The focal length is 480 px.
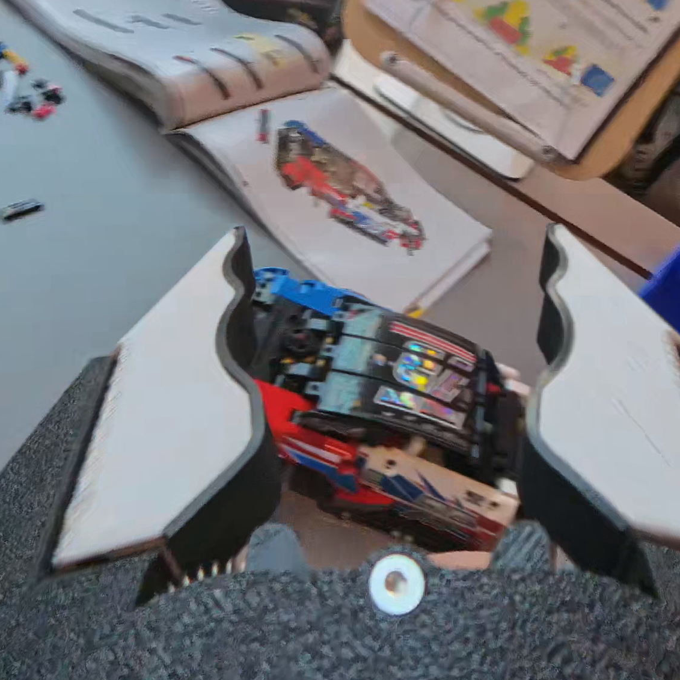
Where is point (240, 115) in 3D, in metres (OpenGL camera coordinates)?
(-0.087, 0.203, -0.420)

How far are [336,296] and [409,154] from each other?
279 mm

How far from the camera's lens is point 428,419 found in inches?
10.39

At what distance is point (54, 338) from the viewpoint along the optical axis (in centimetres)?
30.7

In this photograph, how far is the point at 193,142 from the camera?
0.409m

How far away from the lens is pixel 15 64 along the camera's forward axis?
1.328 ft

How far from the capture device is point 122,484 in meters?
0.073

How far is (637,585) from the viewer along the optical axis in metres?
0.061

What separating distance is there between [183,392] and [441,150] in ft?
1.746

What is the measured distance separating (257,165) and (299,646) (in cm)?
39.7

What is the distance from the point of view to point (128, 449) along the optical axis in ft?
0.253

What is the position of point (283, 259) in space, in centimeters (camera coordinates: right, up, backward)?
(-4.2, 6.8, -38.6)

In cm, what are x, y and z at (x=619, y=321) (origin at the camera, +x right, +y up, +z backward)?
(5.6, 0.4, -9.0)

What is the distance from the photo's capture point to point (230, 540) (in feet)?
0.249

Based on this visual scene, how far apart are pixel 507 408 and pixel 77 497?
0.899ft

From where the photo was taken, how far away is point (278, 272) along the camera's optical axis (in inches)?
12.91
